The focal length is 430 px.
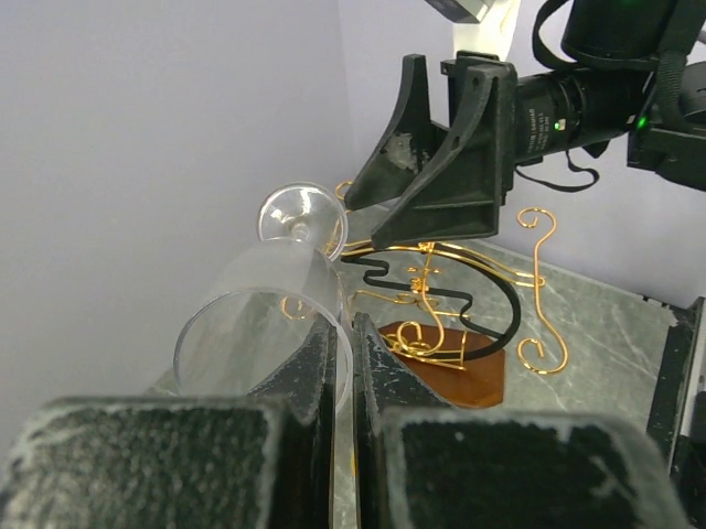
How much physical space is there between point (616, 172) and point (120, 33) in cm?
72.2

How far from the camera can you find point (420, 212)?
0.271 metres

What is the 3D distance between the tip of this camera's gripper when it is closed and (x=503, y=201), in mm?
175

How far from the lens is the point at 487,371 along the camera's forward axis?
0.682 metres

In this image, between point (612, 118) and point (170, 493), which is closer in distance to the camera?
point (170, 493)

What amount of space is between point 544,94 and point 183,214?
1.827 feet

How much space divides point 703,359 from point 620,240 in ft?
0.736

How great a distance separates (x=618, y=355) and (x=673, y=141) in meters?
0.535

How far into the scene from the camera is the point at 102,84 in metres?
0.499

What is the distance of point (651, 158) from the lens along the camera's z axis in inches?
10.95

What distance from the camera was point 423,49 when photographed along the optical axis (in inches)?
28.45

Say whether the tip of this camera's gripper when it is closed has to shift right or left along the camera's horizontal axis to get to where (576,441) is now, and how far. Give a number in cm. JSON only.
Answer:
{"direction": "right", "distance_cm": 1.6}

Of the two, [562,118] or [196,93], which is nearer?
[562,118]

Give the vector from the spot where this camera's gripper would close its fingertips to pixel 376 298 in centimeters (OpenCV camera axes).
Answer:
(4.5, 3.9, 66.6)

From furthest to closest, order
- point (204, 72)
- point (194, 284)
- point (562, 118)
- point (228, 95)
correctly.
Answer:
point (194, 284)
point (228, 95)
point (204, 72)
point (562, 118)

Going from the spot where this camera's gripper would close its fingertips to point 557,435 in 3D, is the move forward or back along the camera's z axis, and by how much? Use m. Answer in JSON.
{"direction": "back", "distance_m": 0.117}

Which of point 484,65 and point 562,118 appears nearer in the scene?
point 484,65

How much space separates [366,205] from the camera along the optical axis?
336mm

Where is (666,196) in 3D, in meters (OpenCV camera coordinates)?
(0.488, -0.110, 0.661)

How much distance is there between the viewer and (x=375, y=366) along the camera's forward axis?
0.094 m

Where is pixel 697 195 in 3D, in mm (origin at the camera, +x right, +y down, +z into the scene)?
(515, -107, 636)

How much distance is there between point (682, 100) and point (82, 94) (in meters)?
0.565

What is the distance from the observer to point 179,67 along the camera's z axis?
570 mm

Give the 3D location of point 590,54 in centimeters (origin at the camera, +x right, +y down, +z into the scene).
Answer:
(14.6, -13.0, 26.1)

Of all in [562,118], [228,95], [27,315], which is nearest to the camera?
[562,118]

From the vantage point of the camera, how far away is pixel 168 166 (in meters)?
0.616

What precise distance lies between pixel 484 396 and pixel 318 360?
62.3cm
